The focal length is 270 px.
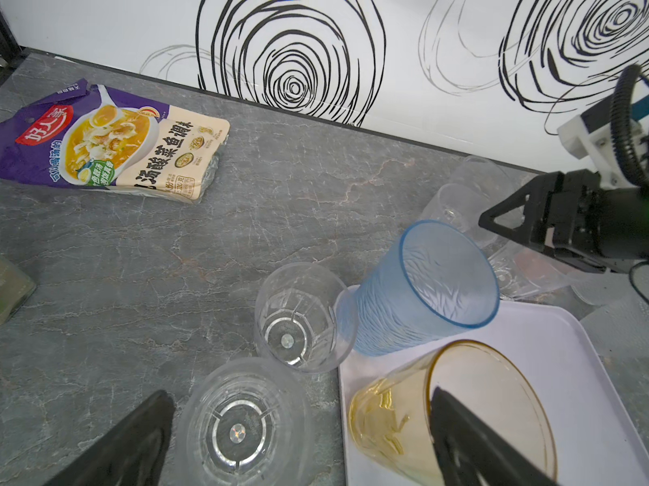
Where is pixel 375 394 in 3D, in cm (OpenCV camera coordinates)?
(4.0, 11.4, 22.3)

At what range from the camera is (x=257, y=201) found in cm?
36.0

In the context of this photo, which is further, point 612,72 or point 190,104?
point 612,72

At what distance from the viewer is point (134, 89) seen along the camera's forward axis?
0.385 metres

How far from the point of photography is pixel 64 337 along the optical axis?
0.721ft

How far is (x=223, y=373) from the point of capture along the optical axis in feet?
0.792

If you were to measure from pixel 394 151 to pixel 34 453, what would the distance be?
56.7 cm

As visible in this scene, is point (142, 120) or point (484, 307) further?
point (142, 120)

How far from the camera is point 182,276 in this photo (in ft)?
0.918

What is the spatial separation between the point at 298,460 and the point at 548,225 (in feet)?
0.979

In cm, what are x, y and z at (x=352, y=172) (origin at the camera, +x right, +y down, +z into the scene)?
(4.4, -10.8, 45.0)

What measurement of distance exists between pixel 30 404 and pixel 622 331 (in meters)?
0.644

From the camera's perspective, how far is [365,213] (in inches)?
16.32

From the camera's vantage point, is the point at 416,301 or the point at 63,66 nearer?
the point at 416,301

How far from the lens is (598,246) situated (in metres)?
0.253

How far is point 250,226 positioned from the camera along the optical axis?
1.108 ft

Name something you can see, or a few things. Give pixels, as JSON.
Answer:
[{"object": "short clear glass", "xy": [240, 429]}]

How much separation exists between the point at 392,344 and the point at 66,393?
0.902ft
